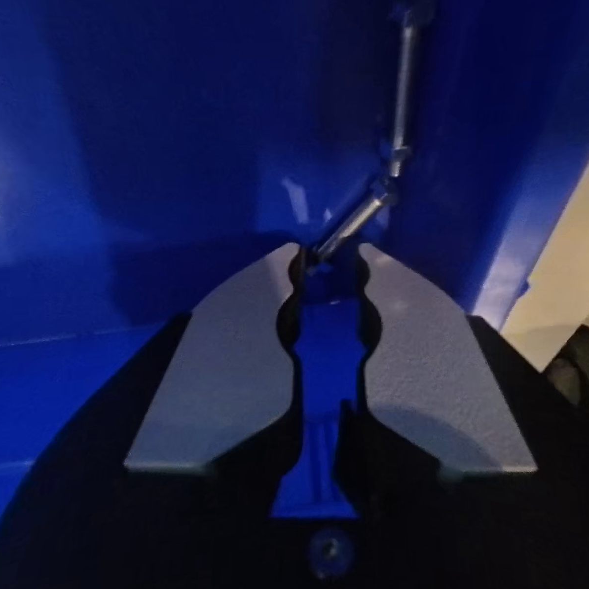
[request] Not the pixel distance, the real one: how far is the silver bolt at (356, 220) from the blue bin at (108, 59)? In millimetres, please. Digits only.
[reply] 80
[request] Is the camera more than 70 mm away from the spot at (27, 219)?
[reply] yes
[request] What's the distance to the blue bin at (108, 59) from the camera position? In millimetres, please. Digits only.
[reply] 97
[request] Is it the case that the silver bolt at (356, 220) is closer to the camera than the spot at (425, 408)?
[reply] no
[request] Say which is nearer to the lens: the spot at (211, 2) or the spot at (570, 93).
[reply] spot at (570, 93)
[request] depth from camera for the spot at (512, 73)
In millimetres, please. Digits only.
[reply] 67
[request] Depth reading at the spot at (496, 56)? In millimetres, please. Digits only.
[reply] 70
[request] Find the depth of the spot at (438, 9). In millimetres, please. Digits only.
[reply] 86
